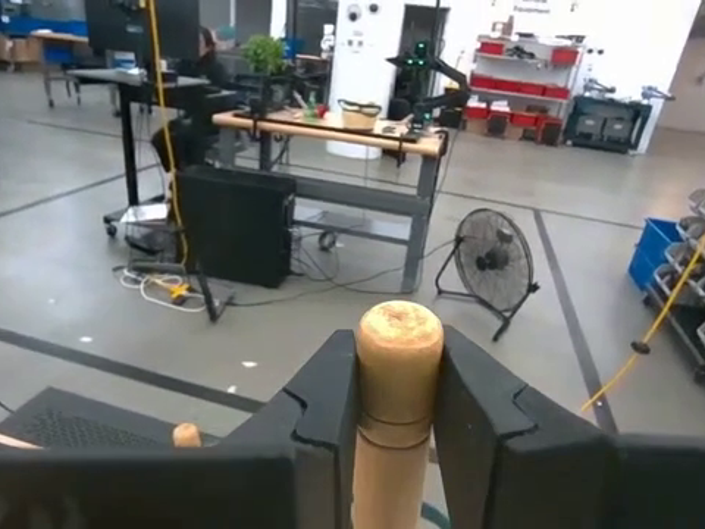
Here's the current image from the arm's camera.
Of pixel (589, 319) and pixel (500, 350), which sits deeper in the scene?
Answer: pixel (589, 319)
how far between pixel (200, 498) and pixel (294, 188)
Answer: around 2.50 meters
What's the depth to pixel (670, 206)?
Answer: around 4.84 meters
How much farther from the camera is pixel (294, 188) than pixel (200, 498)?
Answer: around 2.45 meters
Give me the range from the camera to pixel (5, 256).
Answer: around 2.63 meters
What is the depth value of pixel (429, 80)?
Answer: around 2.94 meters
